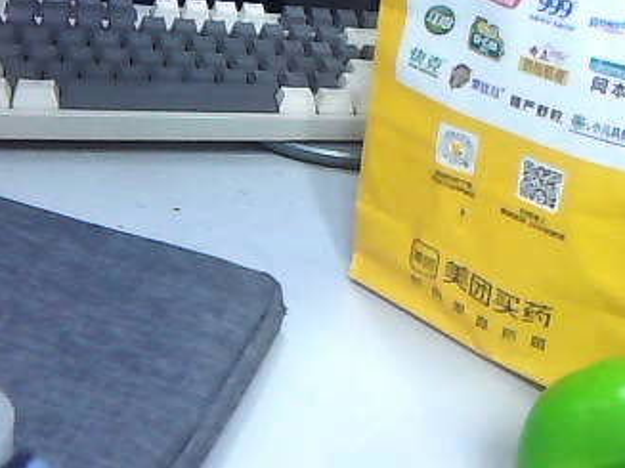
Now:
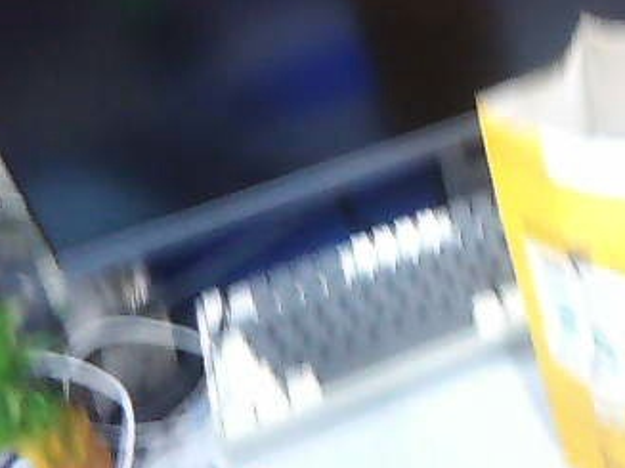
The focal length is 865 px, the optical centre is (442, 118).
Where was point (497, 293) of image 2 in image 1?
[314, 94]
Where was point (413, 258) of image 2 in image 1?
[226, 28]
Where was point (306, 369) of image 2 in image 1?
[48, 86]
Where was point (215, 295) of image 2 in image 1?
out of view
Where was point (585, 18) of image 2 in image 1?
out of view
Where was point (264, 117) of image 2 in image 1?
out of view
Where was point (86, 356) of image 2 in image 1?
out of view
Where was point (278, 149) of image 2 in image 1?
out of view
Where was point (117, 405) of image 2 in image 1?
out of view
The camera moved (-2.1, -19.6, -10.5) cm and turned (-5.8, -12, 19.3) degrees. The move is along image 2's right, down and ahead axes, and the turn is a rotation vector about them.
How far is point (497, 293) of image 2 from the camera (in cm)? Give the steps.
Same point in image 1: (314, 94)
Lens distortion: small
With the camera's turn undone = (314, 94) rotated by (5.8, 12, -19.3) degrees = (477, 21)
Parallax in y = 21 - 293 = -272 px
Pixels from centre = 21 - 118 = -97 px
Depth = (focal length * move down - pixels from centre * move ahead) / parallax = (865 * (-19.6) - (-97) * (-10.5)) / (-272) = (-16954 - 1018.5) / (-272) = -17972.5 / (-272) = 66.1 cm
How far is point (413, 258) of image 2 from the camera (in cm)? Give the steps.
Same point in image 1: (226, 28)
Lens distortion: small
With the camera's turn undone = (226, 28) rotated by (5.8, 12, -19.3) degrees = (375, -10)
Parallax in y = -10 - 258 = -268 px
Pixels from centre = -10 - 118 = -128 px
Depth = (focal length * move down - pixels from centre * move ahead) / parallax = (865 * (-19.6) - (-128) * (-10.5)) / (-268) = (-16954 - 1344) / (-268) = -18298 / (-268) = 68.3 cm
